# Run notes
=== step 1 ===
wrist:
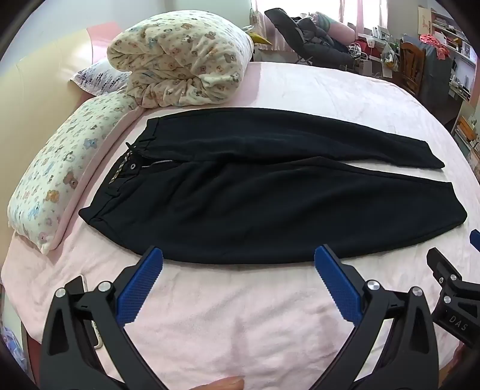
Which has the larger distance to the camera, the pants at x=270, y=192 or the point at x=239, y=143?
the point at x=239, y=143

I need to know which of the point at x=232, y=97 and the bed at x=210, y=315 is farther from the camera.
the point at x=232, y=97

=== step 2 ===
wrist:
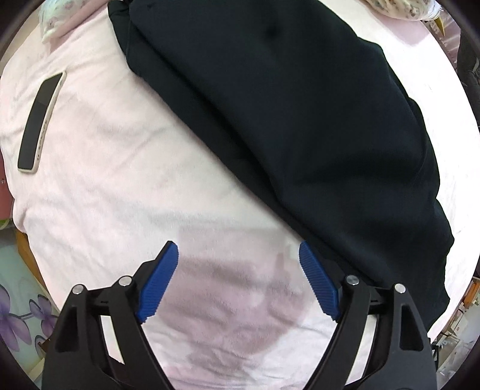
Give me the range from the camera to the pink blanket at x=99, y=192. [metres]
0.122 m

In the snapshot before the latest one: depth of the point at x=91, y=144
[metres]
0.348 m

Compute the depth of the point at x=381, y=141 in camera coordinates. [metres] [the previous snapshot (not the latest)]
0.323 m

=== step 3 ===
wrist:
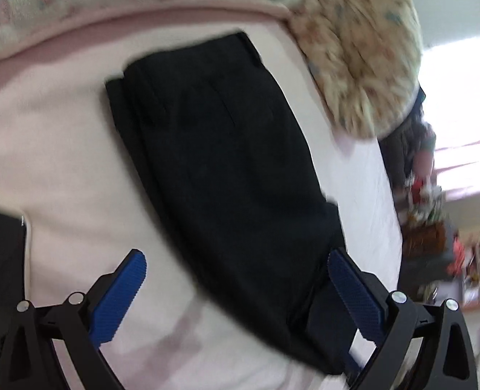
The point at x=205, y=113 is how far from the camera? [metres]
0.181 m

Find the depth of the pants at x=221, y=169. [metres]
0.198 m

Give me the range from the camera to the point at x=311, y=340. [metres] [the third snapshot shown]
0.279 m

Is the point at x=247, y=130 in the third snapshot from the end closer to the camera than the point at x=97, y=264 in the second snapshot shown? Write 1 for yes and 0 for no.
0

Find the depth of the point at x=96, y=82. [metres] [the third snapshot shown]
0.134 m

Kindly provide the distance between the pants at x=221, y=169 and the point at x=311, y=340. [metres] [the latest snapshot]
0.290 m

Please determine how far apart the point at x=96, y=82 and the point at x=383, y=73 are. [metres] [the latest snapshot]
0.527 m

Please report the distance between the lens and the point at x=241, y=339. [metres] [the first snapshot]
0.179 m

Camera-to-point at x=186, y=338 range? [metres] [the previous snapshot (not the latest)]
0.137 m

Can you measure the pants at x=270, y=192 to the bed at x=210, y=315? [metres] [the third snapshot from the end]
0.206 m

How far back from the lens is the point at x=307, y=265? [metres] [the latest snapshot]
0.299 m

